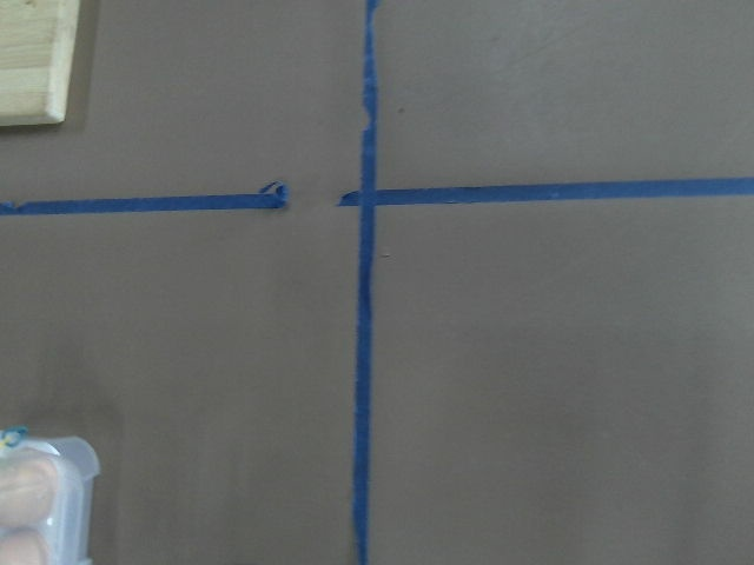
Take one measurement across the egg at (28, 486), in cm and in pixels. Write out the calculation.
True size ≈ 3.9 cm
Edges: (28, 456), (28, 524)
Size in pixels = 524 - 456 = 68 px
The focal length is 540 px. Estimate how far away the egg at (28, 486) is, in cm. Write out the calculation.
Distance = focal length × true size / size in pixels = 540 × 3.9 / 68 = 31.0 cm
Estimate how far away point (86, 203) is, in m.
0.388
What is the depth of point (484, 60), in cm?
34.5
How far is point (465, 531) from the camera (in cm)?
31.1
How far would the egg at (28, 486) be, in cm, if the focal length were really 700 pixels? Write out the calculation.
Distance = focal length × true size / size in pixels = 700 × 3.9 / 68 = 40.1 cm
